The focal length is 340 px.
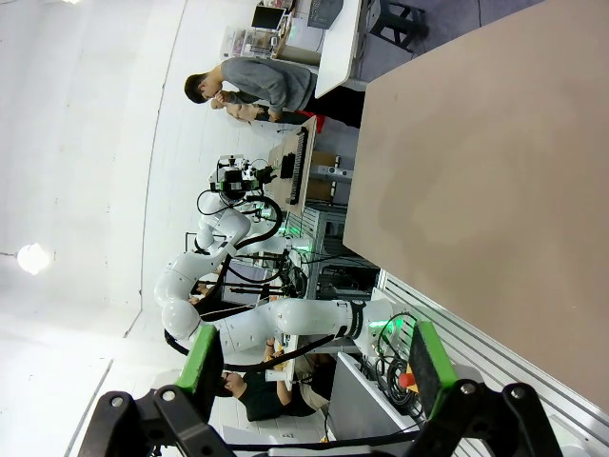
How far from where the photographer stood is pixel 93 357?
3.25m

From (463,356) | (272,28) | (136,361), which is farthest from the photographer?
(272,28)

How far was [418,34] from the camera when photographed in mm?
2382

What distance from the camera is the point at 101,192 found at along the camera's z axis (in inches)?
175.16

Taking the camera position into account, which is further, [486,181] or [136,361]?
[136,361]

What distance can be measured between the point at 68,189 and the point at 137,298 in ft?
6.48

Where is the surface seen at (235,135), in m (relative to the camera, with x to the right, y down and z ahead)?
(-1.028, -1.435, 4.906)

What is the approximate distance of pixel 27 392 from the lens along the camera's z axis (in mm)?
2266

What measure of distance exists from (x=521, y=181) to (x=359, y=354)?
3.377ft

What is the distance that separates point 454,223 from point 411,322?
0.43m

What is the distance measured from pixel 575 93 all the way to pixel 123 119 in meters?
5.26

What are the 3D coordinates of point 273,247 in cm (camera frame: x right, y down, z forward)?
(-19.3, 8.6, 211.1)

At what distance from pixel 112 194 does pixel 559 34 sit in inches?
206.15

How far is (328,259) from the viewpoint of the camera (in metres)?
2.17

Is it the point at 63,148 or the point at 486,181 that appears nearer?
the point at 486,181

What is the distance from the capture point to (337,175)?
80.84 inches

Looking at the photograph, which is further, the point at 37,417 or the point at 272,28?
the point at 272,28

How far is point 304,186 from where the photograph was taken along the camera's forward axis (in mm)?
1957

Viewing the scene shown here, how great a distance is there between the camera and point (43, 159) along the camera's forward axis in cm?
411.0

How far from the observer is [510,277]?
1.593 feet

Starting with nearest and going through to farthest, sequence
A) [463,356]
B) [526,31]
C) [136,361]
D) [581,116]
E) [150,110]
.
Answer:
[581,116] < [526,31] < [463,356] < [136,361] < [150,110]

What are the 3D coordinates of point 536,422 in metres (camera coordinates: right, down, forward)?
(0.063, 0.051, 0.069)

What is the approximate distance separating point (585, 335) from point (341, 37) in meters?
1.66
